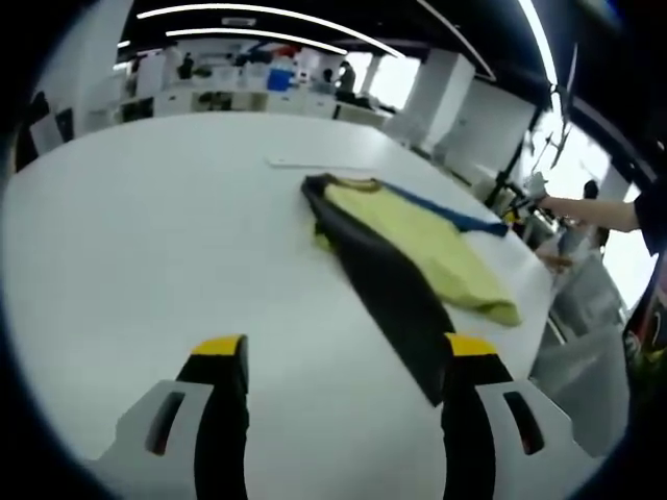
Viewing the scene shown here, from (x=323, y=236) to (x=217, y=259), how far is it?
0.14 meters

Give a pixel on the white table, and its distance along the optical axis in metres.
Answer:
(157, 240), 0.203 metres

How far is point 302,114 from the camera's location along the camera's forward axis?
6.728 feet

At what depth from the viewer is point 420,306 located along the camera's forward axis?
9.70 inches

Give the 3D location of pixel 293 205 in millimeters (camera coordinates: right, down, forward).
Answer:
(-76, -61, 337)

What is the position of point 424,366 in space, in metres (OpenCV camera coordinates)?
(0.086, 0.126, 0.194)

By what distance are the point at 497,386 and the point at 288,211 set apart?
12.54 inches

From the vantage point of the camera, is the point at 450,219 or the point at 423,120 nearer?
the point at 450,219

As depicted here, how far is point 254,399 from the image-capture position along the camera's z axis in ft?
0.43

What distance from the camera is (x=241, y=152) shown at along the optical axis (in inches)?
17.28

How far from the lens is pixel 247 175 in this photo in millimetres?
368

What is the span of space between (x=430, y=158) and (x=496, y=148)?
1620mm

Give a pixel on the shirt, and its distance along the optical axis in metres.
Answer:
[418, 245], 0.342 metres

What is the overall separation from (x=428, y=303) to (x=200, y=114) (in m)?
0.99

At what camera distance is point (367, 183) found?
0.47 meters

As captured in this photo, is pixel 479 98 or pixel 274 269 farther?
pixel 479 98

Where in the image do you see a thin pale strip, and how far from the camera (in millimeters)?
[313,165], 477 millimeters

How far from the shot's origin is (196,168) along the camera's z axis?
34.4 cm

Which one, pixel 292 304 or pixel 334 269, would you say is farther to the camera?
pixel 334 269

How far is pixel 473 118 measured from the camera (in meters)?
3.49
